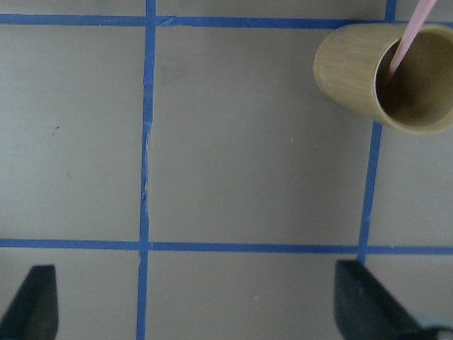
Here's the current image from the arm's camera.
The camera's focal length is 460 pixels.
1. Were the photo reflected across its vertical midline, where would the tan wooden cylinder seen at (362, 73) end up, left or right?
Left
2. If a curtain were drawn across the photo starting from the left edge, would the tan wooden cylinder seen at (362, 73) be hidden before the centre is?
No
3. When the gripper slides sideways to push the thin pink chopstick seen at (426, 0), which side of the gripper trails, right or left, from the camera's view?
Left
